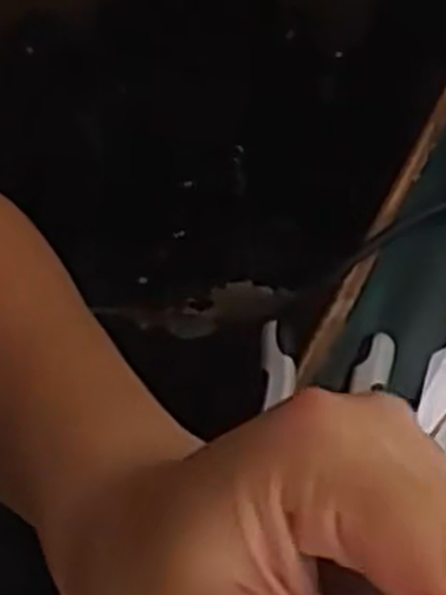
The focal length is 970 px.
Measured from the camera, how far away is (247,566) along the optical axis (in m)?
0.194

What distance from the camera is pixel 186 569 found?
0.196 meters

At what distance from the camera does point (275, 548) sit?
0.630ft

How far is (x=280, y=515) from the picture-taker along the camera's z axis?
190 mm

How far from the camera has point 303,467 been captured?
7.25 inches

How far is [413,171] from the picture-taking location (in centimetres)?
44.2

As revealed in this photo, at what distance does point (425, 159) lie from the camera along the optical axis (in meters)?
0.441
